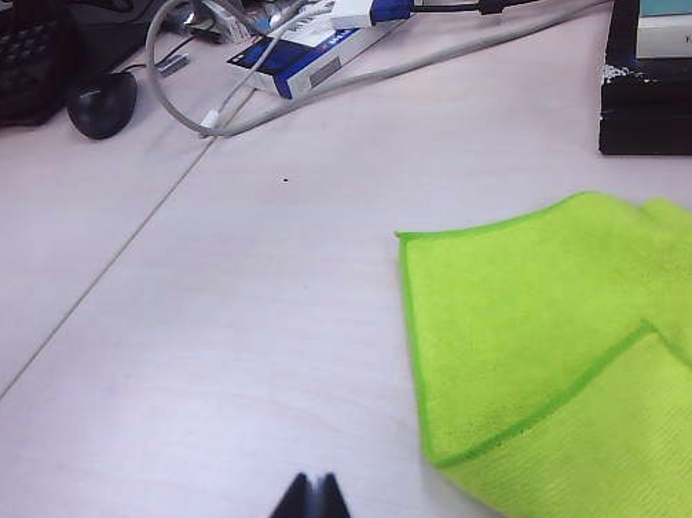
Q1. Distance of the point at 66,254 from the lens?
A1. Approx. 48 centimeters.

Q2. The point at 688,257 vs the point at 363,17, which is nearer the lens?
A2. The point at 688,257.

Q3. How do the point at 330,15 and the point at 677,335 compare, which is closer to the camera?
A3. The point at 677,335.

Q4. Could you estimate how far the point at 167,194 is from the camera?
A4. Approx. 51 centimeters.

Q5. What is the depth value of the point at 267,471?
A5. Approx. 31 centimeters.

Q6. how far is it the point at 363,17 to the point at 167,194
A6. Approx. 25 centimeters.

